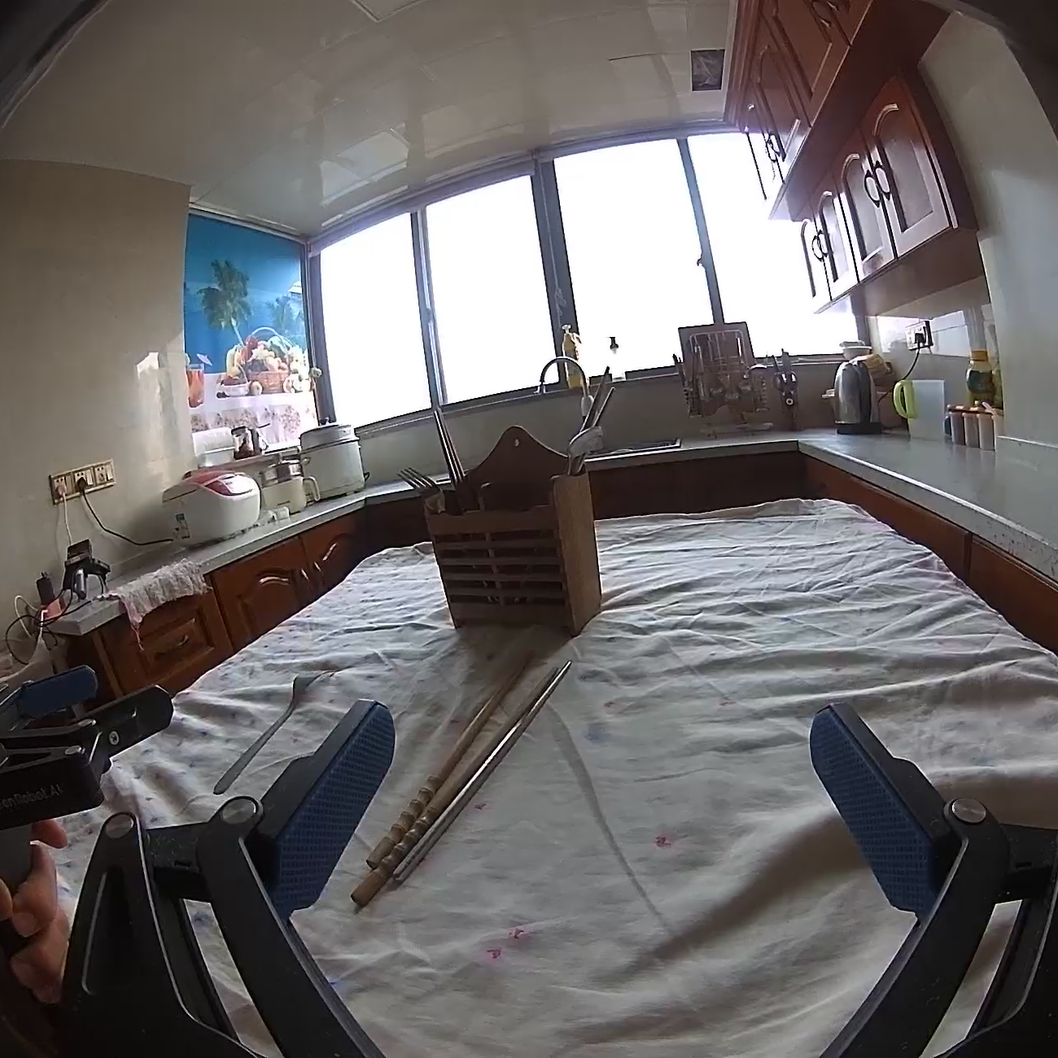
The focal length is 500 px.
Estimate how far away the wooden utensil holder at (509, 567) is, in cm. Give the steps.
Physical size ≈ 18.5 cm
Opposite edges: (501, 437), (520, 624)
Size in pixels = √((520 − 501)² + (624 − 437)²) = 188 px
Depth = focal length × physical size ÷ size in pixels = 500 × 18.5 ÷ 188 = 49.2 cm
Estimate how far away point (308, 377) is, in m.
2.179
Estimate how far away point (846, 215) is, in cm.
109.8
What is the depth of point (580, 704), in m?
0.328
